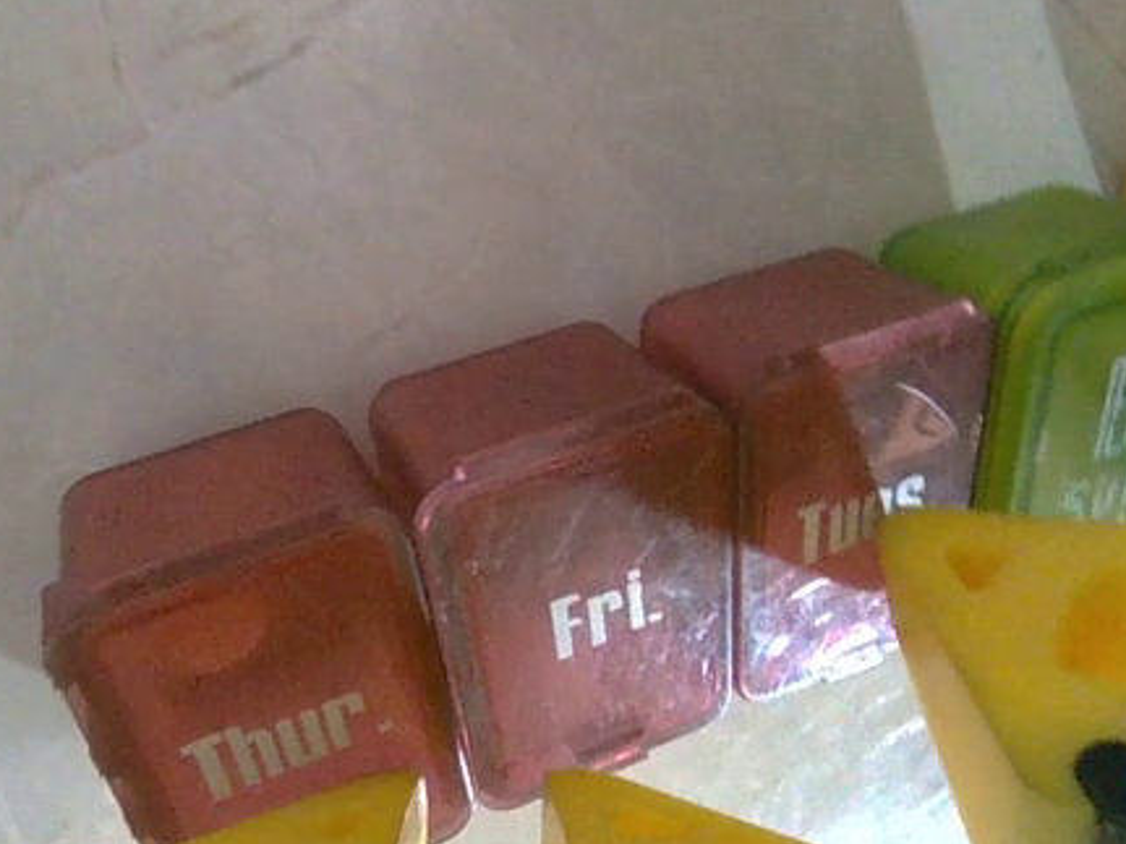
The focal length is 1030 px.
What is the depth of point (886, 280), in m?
0.10
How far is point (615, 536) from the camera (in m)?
0.09
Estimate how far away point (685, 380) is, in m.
0.10
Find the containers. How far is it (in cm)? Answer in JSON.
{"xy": [542, 563], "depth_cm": 8.7}
